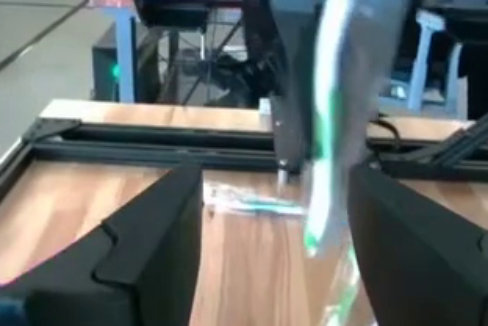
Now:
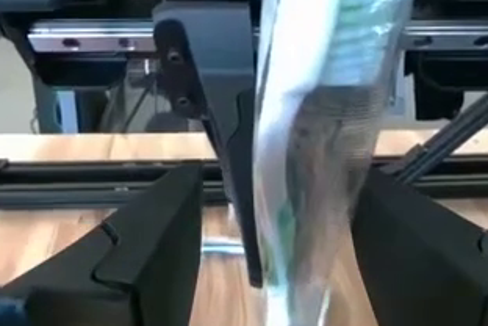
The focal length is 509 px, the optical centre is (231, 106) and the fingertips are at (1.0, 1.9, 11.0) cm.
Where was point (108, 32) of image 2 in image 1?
out of view
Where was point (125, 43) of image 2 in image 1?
out of view
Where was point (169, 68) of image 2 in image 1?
[249, 10]
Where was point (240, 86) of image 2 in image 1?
[303, 22]
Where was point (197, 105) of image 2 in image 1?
[267, 42]
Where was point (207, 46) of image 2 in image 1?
out of view
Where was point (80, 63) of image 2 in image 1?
[174, 11]
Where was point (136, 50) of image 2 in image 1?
out of view
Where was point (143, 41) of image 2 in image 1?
out of view
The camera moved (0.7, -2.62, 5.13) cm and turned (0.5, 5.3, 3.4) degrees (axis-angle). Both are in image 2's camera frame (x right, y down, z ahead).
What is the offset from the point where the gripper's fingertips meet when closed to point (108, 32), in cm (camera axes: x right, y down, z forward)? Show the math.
In image 1: out of view, so can't triangulate
Depth by eye ≈ 17.7 cm
Right of the camera = (x - centre x) × depth / focal length = (108 - 231) × 17.7 / 509 = -4.3 cm
Down from the camera = (y - centre y) × depth / focal length = (32 - 106) × 17.7 / 509 = -2.6 cm
Offset = (right, down, depth) - fingertips = (-4.3, -2.6, 17.7) - (1.0, 1.9, 11.0) = (-5.3, -4.5, 6.7) cm
Between the fingers? no
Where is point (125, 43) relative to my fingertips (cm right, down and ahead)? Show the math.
In image 1: out of view, so can't triangulate
Depth by eye ≈ 18.0 cm
Right of the camera = (x - centre x) × depth / focal length = (125 - 231) × 18.0 / 509 = -3.7 cm
Down from the camera = (y - centre y) × depth / focal length = (43 - 106) × 18.0 / 509 = -2.2 cm
Offset = (right, down, depth) - fingertips = (-3.7, -2.2, 18.0) - (1.0, 1.9, 11.0) = (-4.7, -4.1, 7.0) cm
Between the fingers? no
